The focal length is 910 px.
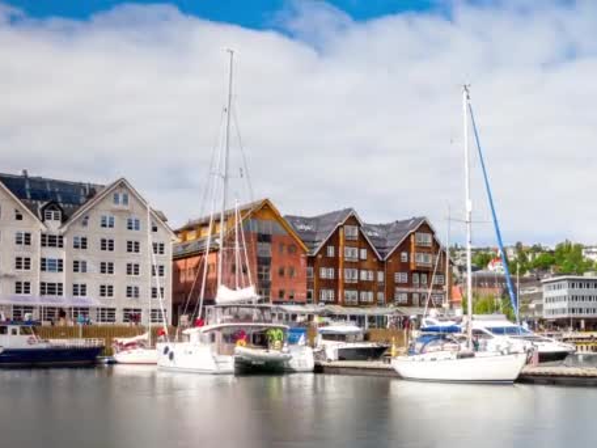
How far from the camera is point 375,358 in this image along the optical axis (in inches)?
2891

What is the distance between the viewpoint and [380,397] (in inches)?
1834

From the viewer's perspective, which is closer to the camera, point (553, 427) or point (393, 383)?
point (553, 427)

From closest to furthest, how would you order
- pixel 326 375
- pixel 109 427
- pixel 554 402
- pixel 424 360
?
pixel 109 427, pixel 554 402, pixel 424 360, pixel 326 375

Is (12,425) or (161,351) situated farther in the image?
(161,351)

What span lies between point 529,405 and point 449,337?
590 inches

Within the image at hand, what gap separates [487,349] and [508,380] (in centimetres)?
1015

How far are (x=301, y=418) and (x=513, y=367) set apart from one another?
1857cm

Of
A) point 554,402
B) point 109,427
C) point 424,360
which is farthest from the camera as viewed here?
point 424,360

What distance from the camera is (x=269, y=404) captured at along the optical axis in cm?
4313

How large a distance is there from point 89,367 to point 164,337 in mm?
7019

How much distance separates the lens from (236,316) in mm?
61444

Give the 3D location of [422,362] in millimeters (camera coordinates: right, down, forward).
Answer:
(7279, 8139, 54211)

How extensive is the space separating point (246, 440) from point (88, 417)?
30.8ft

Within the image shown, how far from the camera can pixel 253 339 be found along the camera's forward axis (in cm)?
6099

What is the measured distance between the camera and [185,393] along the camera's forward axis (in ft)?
158

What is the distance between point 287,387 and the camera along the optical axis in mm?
53298

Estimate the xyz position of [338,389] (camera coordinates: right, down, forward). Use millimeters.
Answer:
(2246, 9340, 51694)

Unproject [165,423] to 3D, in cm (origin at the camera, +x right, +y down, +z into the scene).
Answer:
(-514, 773, 3523)

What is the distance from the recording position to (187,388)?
2023 inches

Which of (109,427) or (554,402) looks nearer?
(109,427)

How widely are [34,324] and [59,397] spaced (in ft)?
97.4

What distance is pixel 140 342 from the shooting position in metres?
77.1
